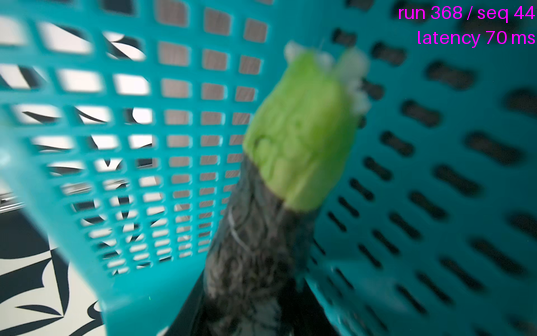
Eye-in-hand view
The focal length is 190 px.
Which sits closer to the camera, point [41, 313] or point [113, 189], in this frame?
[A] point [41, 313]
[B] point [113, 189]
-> B
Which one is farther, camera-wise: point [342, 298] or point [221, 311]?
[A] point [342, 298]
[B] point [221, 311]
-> A
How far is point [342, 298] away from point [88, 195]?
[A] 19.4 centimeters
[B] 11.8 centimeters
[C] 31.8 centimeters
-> B
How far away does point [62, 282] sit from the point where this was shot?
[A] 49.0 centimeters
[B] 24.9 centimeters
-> A
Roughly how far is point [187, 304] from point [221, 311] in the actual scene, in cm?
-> 1.1 centimeters
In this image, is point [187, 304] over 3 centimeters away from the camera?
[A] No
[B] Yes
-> B
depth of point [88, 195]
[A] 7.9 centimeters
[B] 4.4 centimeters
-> A
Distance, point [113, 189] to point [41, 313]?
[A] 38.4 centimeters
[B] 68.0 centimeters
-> B
